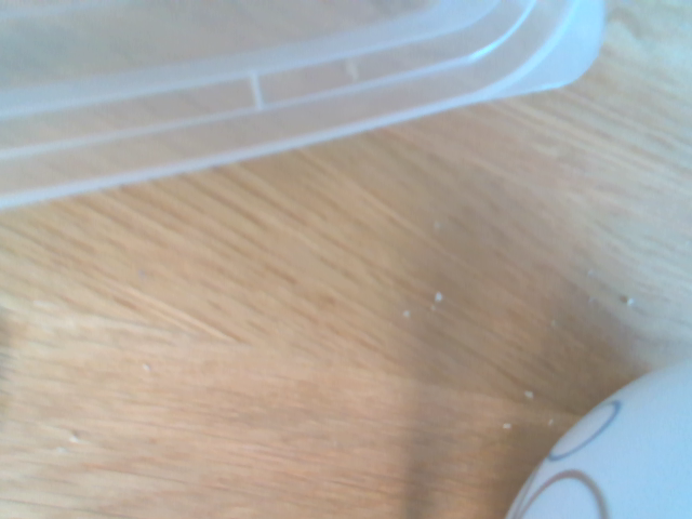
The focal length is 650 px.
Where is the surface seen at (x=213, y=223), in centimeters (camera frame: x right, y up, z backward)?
(-2.8, 0.8, -13.7)

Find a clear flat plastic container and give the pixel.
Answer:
(271, 76)

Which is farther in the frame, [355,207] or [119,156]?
[355,207]

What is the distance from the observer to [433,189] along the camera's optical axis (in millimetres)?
151

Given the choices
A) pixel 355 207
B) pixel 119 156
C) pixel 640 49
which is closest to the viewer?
pixel 119 156

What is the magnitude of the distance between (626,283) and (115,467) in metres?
0.13

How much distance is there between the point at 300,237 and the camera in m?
0.14

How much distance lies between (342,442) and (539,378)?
0.05 metres

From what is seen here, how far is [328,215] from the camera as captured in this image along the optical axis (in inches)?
5.67

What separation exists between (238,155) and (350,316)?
4.3 cm

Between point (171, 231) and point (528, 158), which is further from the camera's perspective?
point (528, 158)

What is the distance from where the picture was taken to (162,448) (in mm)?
136

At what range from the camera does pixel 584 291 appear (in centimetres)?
16.4

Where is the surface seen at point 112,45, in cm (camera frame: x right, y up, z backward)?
(-4.5, 4.2, -12.7)

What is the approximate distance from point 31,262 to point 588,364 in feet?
0.43

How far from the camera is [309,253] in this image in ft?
0.47

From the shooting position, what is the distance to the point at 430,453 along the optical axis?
6.06 inches

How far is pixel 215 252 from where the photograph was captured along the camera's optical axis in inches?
5.40
